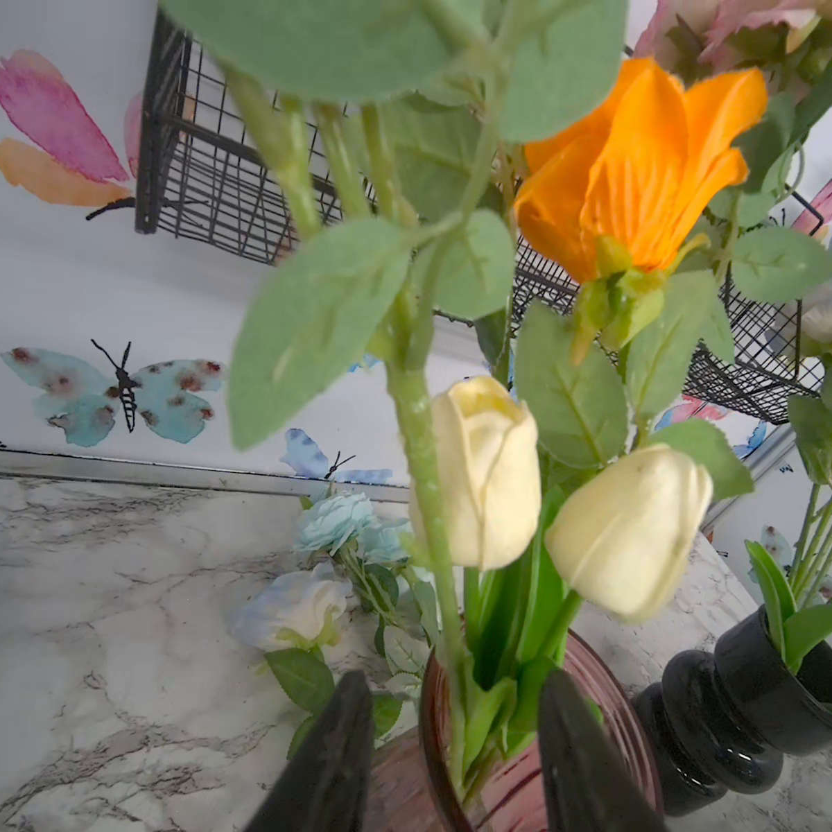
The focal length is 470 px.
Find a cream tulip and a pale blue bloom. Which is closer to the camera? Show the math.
Cream tulip: pixel (623, 530), depth ≈ 11.1 cm
Pale blue bloom: pixel (341, 515), depth ≈ 38.4 cm
Compare the depths: 11.1 < 38.4
Closer to the camera: cream tulip
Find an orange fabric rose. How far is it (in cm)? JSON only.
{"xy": [628, 175], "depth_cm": 13.1}
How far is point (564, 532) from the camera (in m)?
0.121
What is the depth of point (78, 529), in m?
0.354
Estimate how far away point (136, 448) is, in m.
0.429
